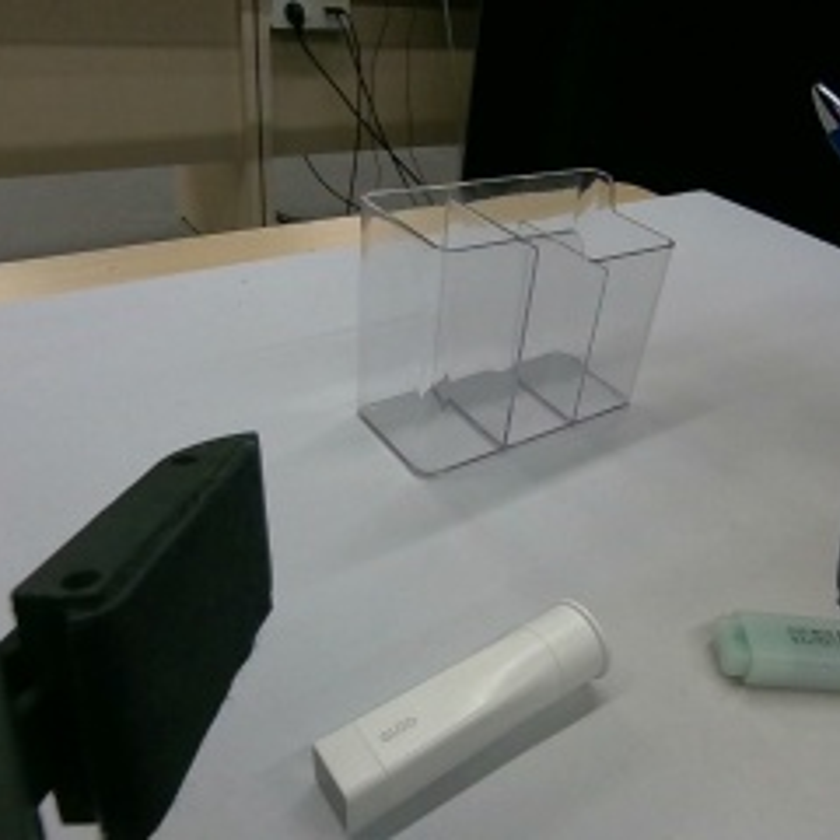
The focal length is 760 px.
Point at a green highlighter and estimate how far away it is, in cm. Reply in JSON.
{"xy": [813, 652], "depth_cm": 24.5}
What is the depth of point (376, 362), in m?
0.318
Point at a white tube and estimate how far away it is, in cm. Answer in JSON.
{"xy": [463, 708], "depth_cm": 20.5}
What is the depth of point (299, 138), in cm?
172.9
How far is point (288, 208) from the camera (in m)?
2.212
